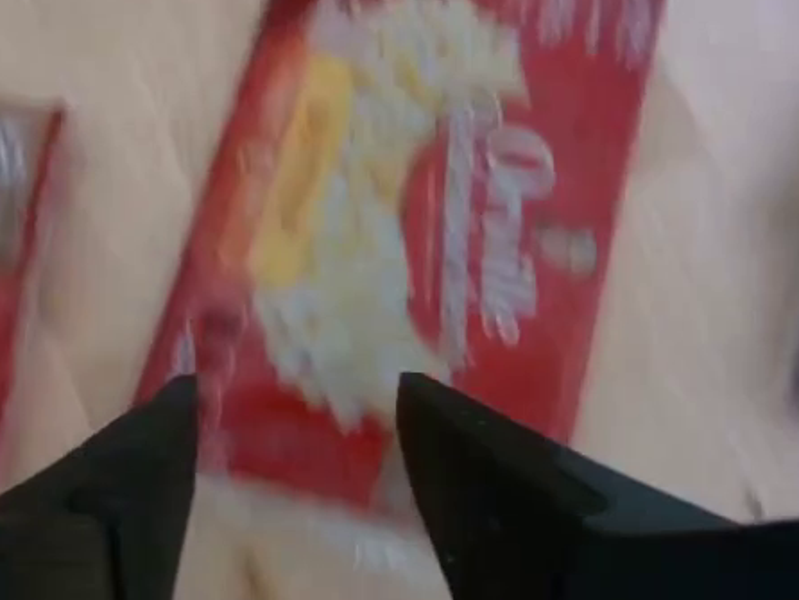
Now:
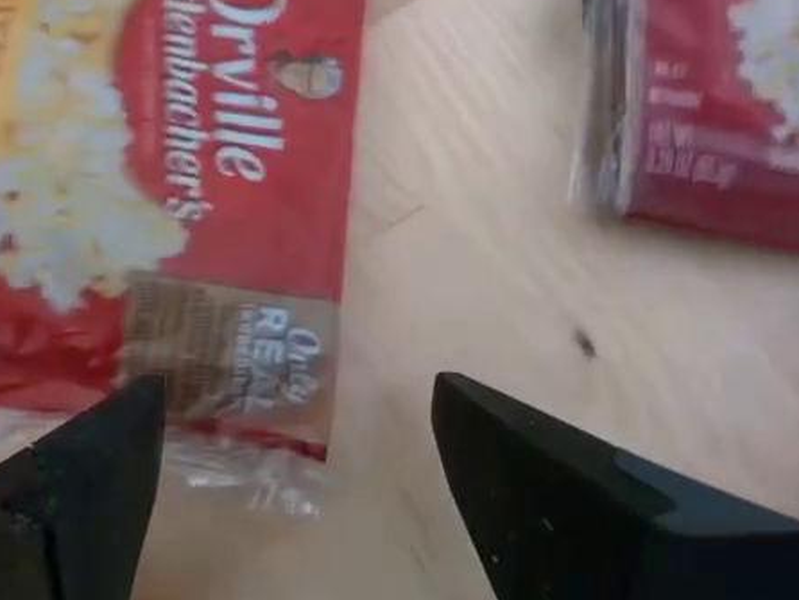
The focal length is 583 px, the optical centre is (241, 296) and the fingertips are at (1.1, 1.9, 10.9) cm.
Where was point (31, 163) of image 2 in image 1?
[328, 294]
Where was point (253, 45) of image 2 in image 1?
[521, 213]
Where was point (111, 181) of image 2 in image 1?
[393, 319]
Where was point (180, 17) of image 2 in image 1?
[460, 177]
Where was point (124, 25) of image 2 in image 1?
[411, 179]
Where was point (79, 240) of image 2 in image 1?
[364, 373]
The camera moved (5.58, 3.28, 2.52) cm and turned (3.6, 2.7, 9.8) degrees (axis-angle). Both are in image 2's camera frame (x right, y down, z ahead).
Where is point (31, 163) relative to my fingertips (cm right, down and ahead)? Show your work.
Match in image 1: (328, 294)
Lens distortion: small
Without the rotation = (328, 294) rotated by (-3.6, -2.7, -9.8) degrees = (302, 318)
Disparity in x = 302 − 31 = 271 px
Pixels from centre = 302 − 241 = 61 px
Depth = (focal length × move right − pixels from centre × move ahead) ÷ disparity = (583 × 5.58 − 61 × 2.52) ÷ 271 = (3253.14 − 153.72) ÷ 271 = 3099.42 ÷ 271 = 11.4 cm
Right of the camera = (x − centre x) × depth ÷ focal length = (31 − 241) × 11.4 ÷ 583 = -4.1 cm
Down from the camera = (y − centre y) × depth ÷ focal length = (163 − 296) × 11.4 ÷ 583 = -2.6 cm
Offset = (right, down, depth) − fingertips = (-4.1, -2.6, 11.4) − (1.1, 1.9, 10.9) = (-5.2, -4.5, 0.5) cm
Between the fingers? no
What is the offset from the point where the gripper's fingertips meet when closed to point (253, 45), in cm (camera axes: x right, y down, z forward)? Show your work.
Match in image 1: (521, 213)
Lens distortion: small
Without the rotation = (521, 213) rotated by (-3.6, -2.7, -9.8) degrees = (471, 209)
Disparity in x = 471 − 253 = 218 px
Pixels from centre = 471 − 241 = 230 px
Depth = (focal length × move right − pixels from centre × move ahead) ÷ disparity = (583 × 5.58 − 230 × 2.52) ÷ 218 = (3253.14 − 579.6) ÷ 218 = 2673.54 ÷ 218 = 12.3 cm
Right of the camera = (x − centre x) × depth ÷ focal length = (253 − 241) × 12.3 ÷ 583 = 0.3 cm
Down from the camera = (y − centre y) × depth ÷ focal length = (45 − 296) × 12.3 ÷ 583 = -5.3 cm
Offset = (right, down, depth) − fingertips = (0.3, -5.3, 12.3) − (1.1, 1.9, 10.9) = (-0.8, -7.2, 1.4) cm
Between the fingers? no
